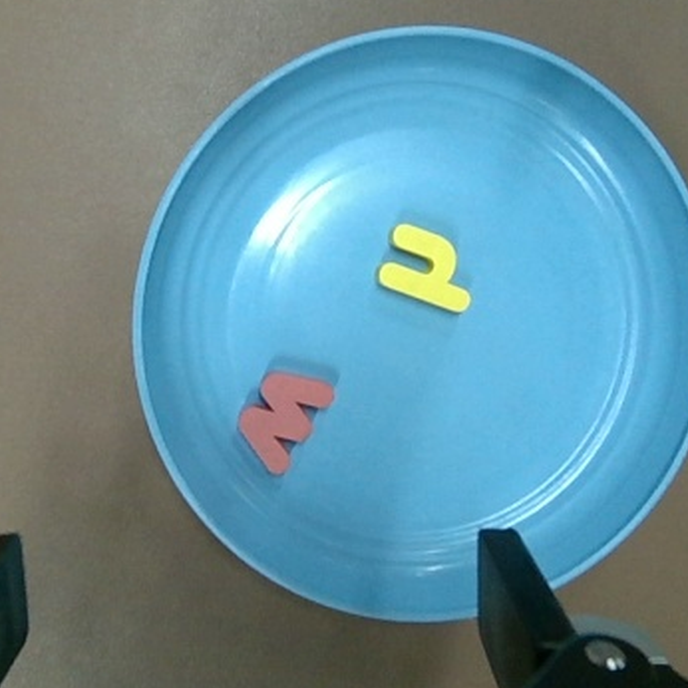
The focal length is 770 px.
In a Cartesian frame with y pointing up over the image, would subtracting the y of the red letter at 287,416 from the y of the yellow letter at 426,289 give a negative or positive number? Positive.
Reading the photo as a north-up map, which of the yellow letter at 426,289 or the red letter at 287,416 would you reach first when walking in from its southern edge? The red letter.
